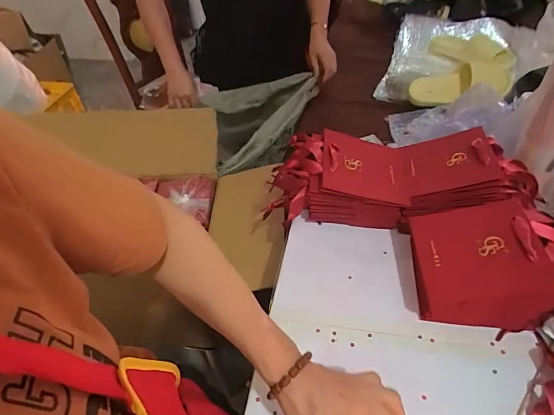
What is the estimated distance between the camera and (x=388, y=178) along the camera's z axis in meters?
0.594

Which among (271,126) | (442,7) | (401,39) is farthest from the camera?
(442,7)

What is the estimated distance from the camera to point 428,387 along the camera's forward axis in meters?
0.434

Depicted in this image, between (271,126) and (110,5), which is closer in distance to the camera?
(271,126)

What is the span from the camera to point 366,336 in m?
0.482

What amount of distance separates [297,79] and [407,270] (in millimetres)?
777

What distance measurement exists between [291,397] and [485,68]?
1107 millimetres

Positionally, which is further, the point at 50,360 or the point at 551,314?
the point at 551,314

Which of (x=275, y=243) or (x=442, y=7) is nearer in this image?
(x=275, y=243)

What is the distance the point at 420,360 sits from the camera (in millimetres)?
457

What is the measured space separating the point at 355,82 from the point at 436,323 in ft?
2.801

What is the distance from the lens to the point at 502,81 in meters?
1.040

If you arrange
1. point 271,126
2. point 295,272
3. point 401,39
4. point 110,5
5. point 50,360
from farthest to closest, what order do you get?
point 110,5 → point 401,39 → point 271,126 → point 295,272 → point 50,360

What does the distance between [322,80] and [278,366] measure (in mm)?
985

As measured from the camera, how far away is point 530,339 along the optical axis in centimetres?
47.2

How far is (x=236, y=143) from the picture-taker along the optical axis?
137.3cm

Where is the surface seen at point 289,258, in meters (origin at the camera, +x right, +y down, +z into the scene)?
(0.020, 0.083, 0.589)

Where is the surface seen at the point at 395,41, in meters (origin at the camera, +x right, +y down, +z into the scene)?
(0.418, -0.585, 1.283)

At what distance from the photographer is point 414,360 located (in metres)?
0.457

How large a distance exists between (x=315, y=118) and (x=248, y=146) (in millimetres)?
253

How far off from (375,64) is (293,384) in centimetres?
115.5

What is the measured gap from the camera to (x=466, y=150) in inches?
23.34

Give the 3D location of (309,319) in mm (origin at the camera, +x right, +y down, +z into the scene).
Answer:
(45, 155, 503)
